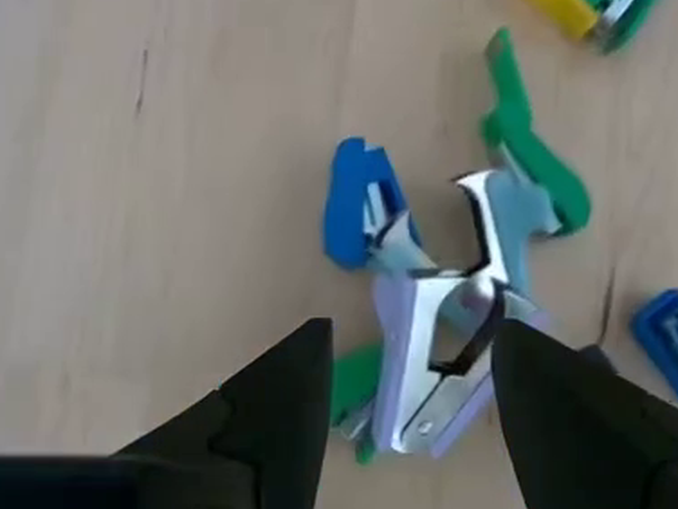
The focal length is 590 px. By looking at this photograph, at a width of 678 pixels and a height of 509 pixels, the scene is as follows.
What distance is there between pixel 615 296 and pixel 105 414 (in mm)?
163

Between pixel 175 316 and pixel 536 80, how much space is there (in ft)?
0.46

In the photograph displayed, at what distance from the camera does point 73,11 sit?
18.7 centimetres

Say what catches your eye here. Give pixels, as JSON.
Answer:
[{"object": "grey staple remover", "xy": [433, 331]}]

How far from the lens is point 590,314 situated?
0.19 metres

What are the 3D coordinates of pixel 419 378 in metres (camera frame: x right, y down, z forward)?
(0.021, 0.033, 0.154)

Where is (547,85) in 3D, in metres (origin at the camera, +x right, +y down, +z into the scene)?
(0.070, -0.057, 0.193)

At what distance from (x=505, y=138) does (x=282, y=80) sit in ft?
0.24

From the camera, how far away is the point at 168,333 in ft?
0.58

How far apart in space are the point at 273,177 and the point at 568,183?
0.09 meters

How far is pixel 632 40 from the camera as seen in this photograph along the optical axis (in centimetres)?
19.6

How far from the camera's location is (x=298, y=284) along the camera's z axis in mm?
182

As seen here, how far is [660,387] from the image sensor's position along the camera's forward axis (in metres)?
0.18

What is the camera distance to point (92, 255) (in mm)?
179

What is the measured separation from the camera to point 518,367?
0.09m
